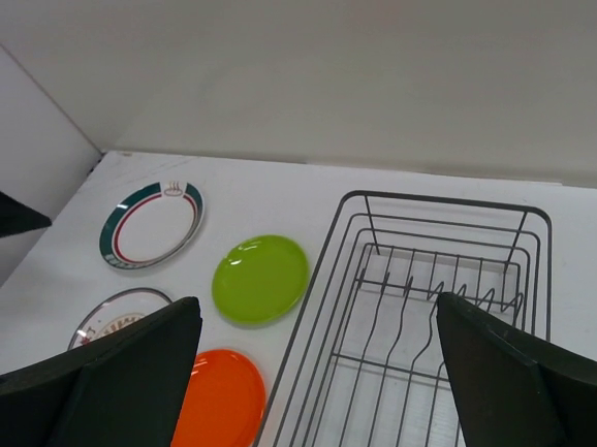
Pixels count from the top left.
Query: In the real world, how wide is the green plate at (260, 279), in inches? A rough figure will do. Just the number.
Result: 6
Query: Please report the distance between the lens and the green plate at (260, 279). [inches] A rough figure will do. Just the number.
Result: 24
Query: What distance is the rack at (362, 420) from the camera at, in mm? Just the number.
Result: 477
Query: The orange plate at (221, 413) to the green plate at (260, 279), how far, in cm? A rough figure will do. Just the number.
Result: 20
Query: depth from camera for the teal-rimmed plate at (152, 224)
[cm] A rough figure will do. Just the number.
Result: 74
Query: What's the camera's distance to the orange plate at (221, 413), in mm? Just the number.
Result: 514
